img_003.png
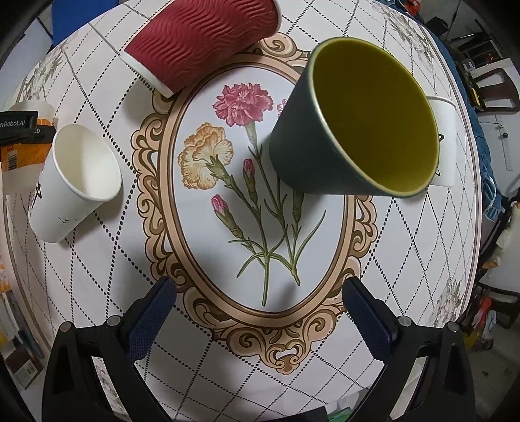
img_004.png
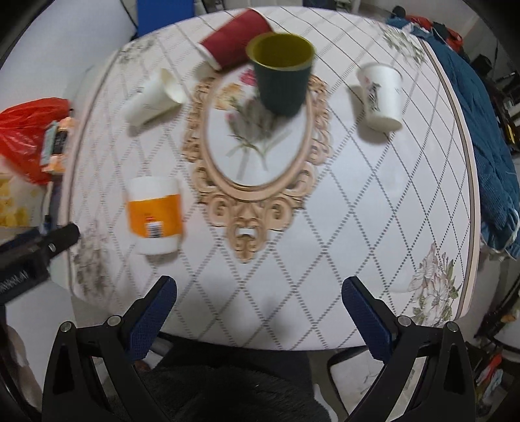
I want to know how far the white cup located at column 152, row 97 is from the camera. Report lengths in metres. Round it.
0.22

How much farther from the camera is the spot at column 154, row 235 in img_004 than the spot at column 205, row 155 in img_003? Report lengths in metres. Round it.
0.06

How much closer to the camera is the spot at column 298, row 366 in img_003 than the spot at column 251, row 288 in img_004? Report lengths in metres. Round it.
0.07

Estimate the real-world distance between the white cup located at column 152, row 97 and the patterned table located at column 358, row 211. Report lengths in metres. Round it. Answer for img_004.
0.33

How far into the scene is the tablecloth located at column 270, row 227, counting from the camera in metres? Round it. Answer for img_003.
0.17

